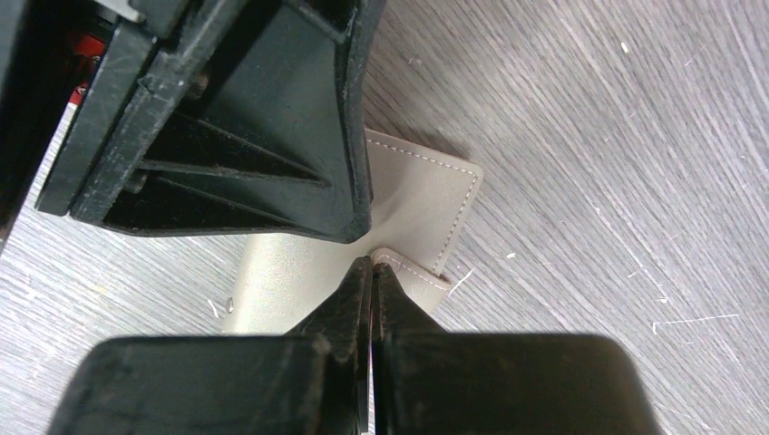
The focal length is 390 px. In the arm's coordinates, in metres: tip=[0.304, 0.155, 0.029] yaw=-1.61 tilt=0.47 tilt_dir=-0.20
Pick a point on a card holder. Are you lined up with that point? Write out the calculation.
Card holder: pixel (426, 195)
Where the gripper would land: (368, 244)
Offset right in the picture ≈ 0.021 m
Offset up in the picture ≈ 0.028 m
Picture right, in the arm's axes = (cos(yaw), sin(yaw)) = (cos(-1.61), sin(-1.61)) = (-0.039, -0.999)
Picture up, in the arm's axes = (-sin(yaw), cos(yaw)) = (0.999, -0.039)
Move = offset right · picture right + offset up · picture up = 0.021 · (-0.039, -0.999) + 0.028 · (0.999, -0.039) = (0.027, -0.022) m
Target = tip + move = (0.304, 0.155) + (0.027, -0.022) = (0.331, 0.133) m
Distance to move = √(0.027² + (-0.022)²) = 0.035 m
Lined up (within 0.02 m)? 0.035 ≥ 0.02, so no
